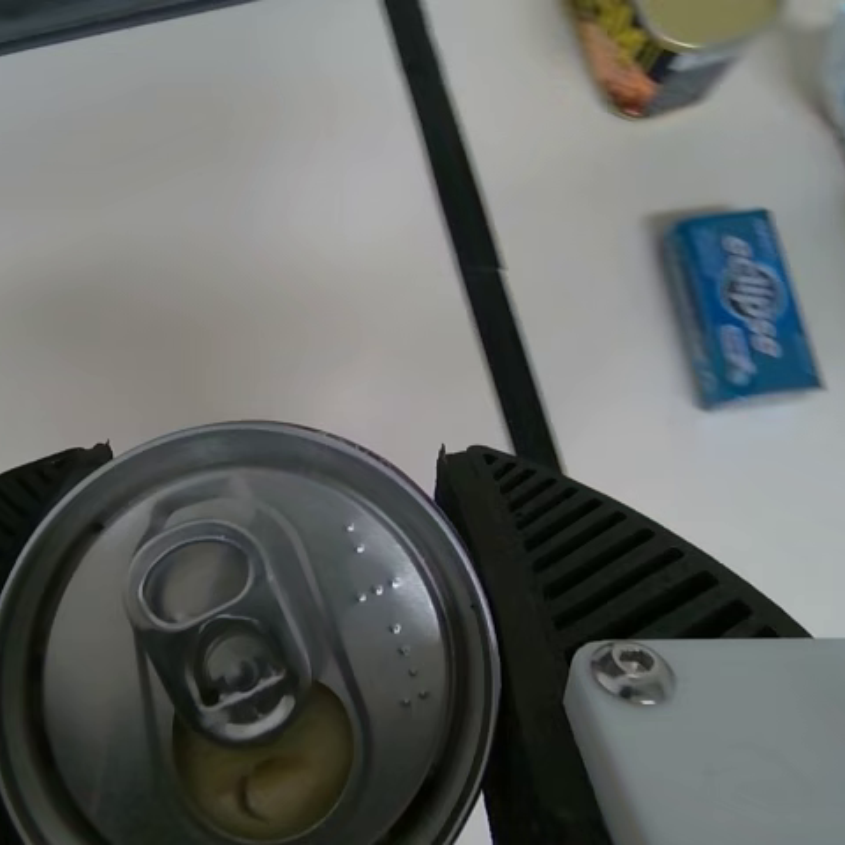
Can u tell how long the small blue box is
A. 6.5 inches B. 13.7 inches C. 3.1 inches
C. 3.1 inches

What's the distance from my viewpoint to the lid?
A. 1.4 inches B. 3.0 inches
B. 3.0 inches

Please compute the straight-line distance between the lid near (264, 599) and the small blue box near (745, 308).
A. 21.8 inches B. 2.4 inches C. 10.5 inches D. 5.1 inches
C. 10.5 inches

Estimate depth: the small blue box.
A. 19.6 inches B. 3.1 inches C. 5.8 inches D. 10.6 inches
D. 10.6 inches

